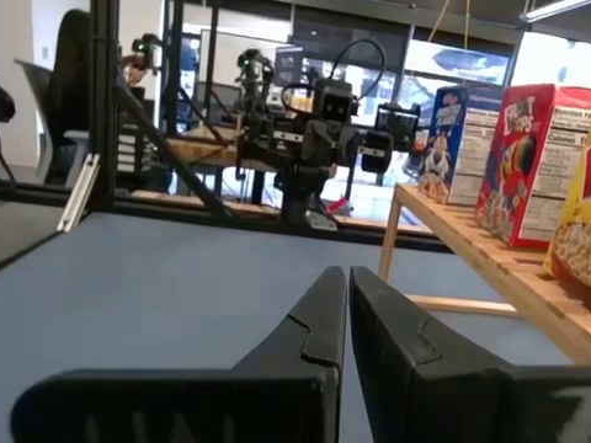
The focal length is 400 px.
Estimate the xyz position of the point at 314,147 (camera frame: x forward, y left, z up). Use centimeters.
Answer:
(58.1, -2.8, 10.9)

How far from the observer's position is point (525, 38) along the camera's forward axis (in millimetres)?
3745

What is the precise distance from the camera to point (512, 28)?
3.664m

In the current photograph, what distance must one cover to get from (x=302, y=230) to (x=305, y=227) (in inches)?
0.49

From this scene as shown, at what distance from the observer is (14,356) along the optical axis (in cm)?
35.1

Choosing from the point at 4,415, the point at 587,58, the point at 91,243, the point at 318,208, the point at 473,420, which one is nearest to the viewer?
the point at 473,420

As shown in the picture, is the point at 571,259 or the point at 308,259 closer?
the point at 571,259

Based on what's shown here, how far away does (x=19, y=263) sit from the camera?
1.631 feet

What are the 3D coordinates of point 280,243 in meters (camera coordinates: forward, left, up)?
(0.690, 0.026, -0.037)

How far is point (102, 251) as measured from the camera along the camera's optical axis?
0.563 m

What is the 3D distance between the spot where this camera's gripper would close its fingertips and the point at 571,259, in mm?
181

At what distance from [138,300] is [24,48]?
3631mm

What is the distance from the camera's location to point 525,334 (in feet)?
1.663

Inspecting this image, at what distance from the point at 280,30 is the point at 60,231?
10.580 ft

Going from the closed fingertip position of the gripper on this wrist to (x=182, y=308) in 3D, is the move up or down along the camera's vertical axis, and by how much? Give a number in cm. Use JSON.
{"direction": "down", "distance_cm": 8.0}

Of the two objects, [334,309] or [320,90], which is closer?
[334,309]

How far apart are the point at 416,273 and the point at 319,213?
23.6 centimetres

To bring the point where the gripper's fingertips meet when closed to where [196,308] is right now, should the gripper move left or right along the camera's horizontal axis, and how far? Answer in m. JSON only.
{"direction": "left", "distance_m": 0.128}

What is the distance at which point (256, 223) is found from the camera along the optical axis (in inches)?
29.24

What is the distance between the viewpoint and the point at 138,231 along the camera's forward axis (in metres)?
0.651

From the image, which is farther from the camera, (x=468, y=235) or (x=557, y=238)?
(x=468, y=235)

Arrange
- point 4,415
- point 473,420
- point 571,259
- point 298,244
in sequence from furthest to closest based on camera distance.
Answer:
point 298,244 > point 4,415 > point 571,259 > point 473,420

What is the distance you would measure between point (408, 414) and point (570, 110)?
286 millimetres

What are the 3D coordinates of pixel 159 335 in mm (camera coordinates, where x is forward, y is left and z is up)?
(406, 135, -114)

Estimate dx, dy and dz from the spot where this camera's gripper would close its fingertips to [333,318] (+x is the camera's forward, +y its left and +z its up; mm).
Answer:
(-35, 9, 0)

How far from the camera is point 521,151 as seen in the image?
292mm

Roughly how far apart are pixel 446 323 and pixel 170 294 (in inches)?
13.73
